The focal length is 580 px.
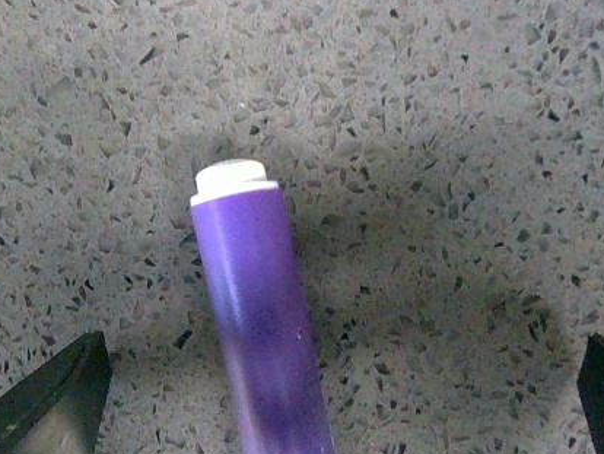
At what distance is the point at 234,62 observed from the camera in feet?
0.342

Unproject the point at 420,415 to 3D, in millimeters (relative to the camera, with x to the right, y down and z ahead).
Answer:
(21, 34, 105)

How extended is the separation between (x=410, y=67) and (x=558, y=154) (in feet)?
0.100

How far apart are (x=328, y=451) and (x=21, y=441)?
0.157 feet

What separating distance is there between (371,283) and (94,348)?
0.049 m

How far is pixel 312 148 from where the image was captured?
0.341ft

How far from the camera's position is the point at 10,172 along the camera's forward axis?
10.2 centimetres

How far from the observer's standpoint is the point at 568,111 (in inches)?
4.15

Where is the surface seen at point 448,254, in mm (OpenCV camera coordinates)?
(26, 5, 105)

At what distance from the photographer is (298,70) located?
104 millimetres

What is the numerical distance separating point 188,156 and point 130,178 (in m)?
0.011

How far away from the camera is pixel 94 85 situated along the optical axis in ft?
0.339

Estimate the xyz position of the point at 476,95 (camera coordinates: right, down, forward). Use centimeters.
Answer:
(3.1, -2.3, 10.5)

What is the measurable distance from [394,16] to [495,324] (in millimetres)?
58

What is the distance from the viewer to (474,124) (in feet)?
0.343

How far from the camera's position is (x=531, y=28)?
106 mm

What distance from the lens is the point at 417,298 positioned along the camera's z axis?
0.106m

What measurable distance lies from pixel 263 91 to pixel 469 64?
0.037 meters
